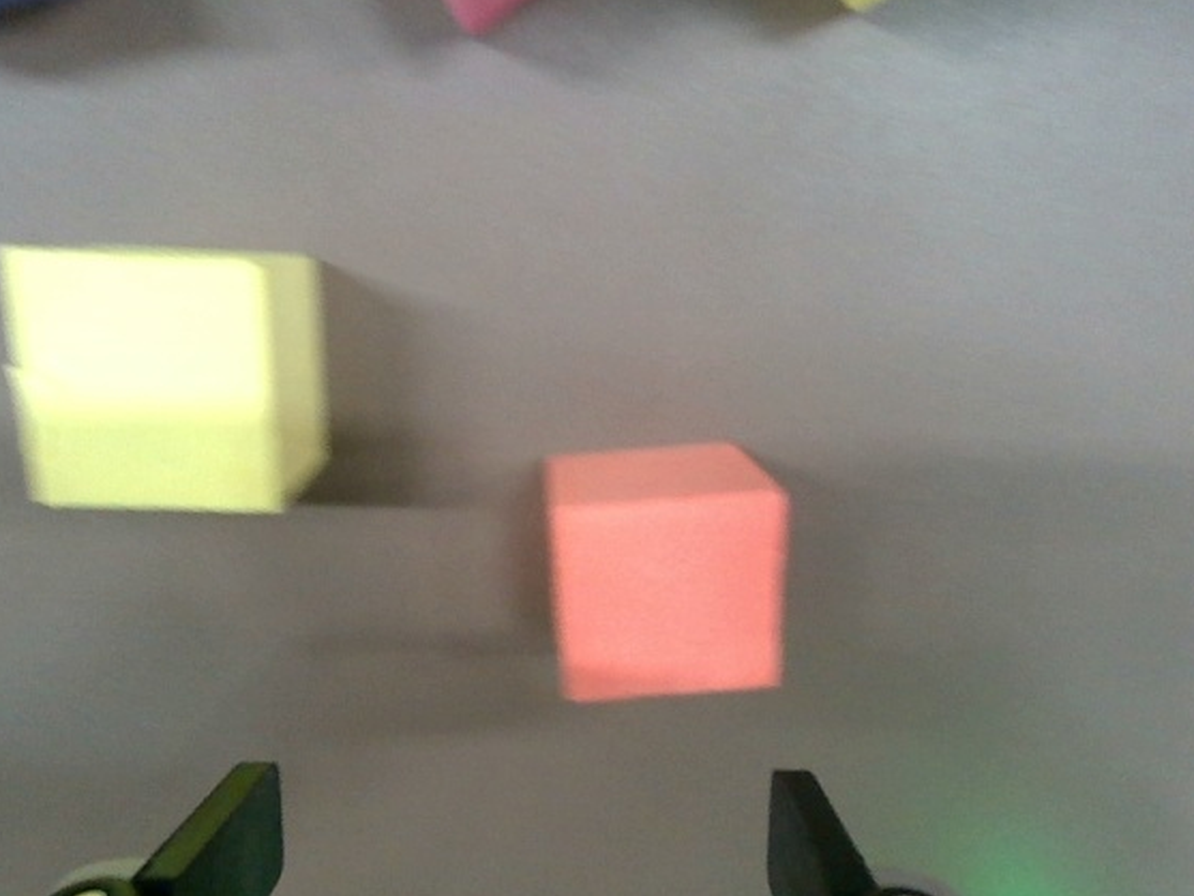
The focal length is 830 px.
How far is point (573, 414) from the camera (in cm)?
27.2
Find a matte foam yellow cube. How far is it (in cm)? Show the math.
Location: (166, 371)
Edge pixels: (162, 251), (162, 509)
Size in pixels = 509 - 251 = 258 px
Physical size ≈ 6.3 cm
Distance = focal length × physical size / size in pixels = 830 × 6.3 / 258 = 20.3 cm
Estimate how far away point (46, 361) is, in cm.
19.9
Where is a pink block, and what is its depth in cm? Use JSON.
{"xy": [665, 536], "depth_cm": 22.5}
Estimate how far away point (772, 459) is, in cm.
28.1
